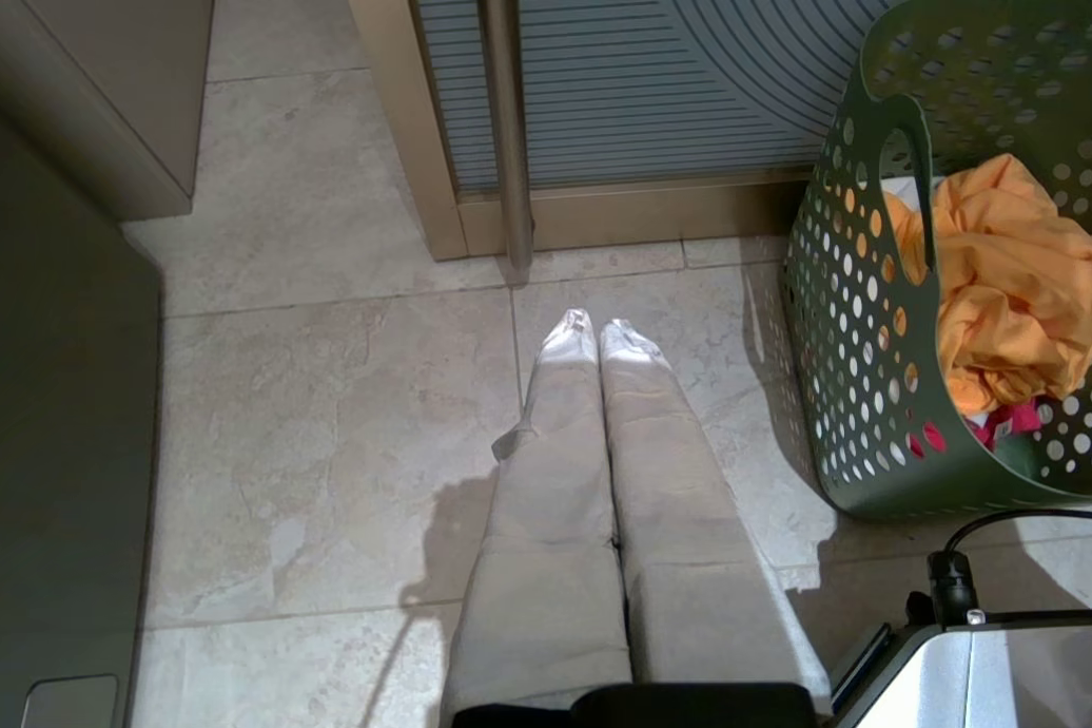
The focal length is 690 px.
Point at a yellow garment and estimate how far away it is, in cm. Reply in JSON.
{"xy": [1022, 265], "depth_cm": 58.1}
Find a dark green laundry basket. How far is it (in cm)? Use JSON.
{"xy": [1060, 82], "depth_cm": 60.0}
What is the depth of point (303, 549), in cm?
70.3
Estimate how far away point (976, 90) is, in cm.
61.1
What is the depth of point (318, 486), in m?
0.72
